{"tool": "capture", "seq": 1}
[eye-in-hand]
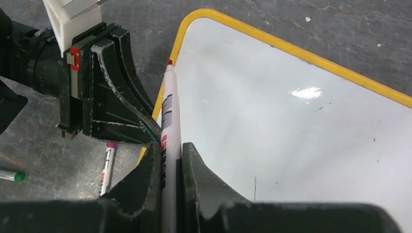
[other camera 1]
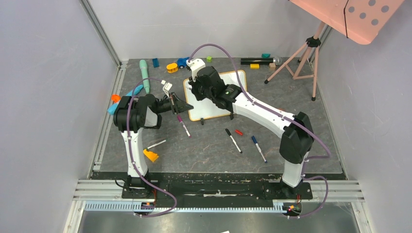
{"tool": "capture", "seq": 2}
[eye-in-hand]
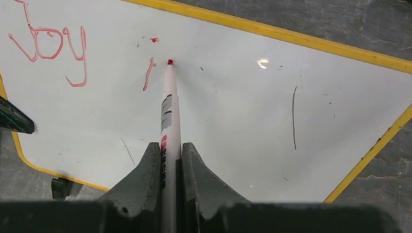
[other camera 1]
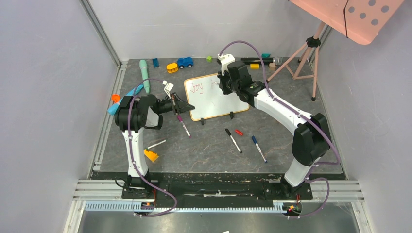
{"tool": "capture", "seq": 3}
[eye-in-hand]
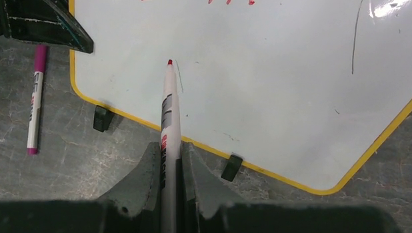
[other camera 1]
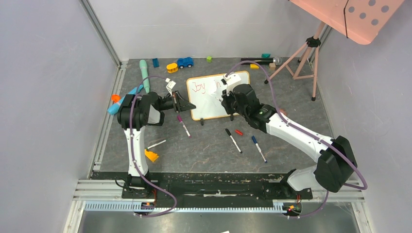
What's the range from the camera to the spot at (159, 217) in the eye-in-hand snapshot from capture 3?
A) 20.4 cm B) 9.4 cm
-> B
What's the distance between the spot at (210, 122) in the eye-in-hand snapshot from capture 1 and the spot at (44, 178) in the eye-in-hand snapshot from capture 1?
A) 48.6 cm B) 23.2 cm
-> B
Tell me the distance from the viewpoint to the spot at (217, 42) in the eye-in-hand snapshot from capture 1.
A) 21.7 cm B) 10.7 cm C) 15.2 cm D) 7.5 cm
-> A
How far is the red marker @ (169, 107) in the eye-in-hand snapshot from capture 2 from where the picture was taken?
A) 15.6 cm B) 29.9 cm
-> A
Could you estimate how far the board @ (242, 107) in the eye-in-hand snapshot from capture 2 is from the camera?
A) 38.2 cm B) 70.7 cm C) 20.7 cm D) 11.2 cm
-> C
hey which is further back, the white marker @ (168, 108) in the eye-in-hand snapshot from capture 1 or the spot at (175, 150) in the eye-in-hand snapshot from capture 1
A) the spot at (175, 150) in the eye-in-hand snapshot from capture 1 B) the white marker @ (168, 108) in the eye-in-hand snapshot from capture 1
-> B
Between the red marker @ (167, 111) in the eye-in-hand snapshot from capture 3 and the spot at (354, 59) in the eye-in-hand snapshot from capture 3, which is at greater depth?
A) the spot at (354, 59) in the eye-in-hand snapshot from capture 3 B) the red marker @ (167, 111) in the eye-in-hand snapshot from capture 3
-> A
